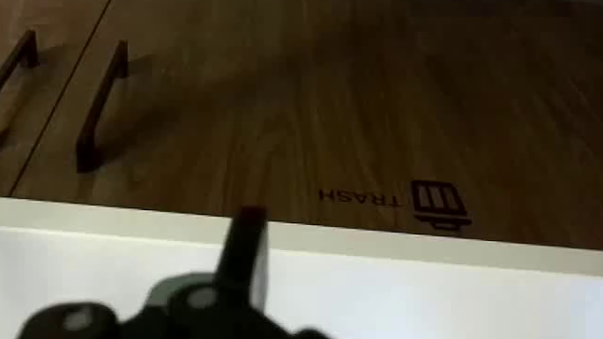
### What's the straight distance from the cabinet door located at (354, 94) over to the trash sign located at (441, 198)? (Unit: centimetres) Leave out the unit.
21

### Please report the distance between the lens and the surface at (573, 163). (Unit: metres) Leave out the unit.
0.78

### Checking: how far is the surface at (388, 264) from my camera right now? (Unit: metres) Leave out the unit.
0.61

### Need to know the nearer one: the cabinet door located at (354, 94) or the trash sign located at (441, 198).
trash sign

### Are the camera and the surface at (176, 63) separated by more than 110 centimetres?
no

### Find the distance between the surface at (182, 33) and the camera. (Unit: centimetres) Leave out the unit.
92

